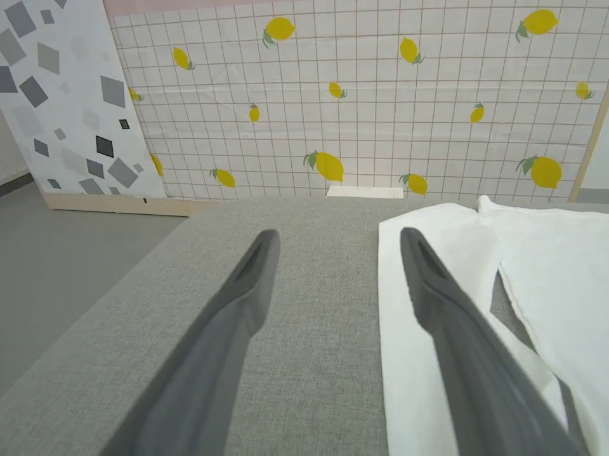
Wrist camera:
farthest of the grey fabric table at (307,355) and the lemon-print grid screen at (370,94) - The lemon-print grid screen
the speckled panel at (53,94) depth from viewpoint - 0.976 m
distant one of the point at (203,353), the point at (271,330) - The point at (271,330)
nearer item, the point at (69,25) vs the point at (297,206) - The point at (297,206)
